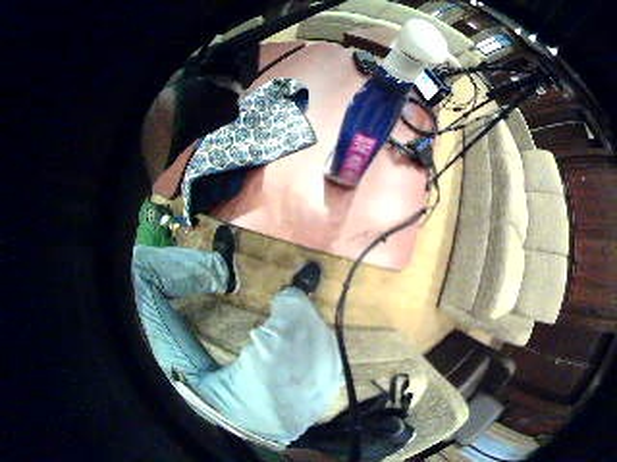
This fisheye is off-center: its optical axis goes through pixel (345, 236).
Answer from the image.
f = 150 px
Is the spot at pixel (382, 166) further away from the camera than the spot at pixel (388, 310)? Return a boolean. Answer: false
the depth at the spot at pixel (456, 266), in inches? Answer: around 33.8 inches
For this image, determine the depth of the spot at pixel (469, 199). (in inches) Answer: around 33.4 inches
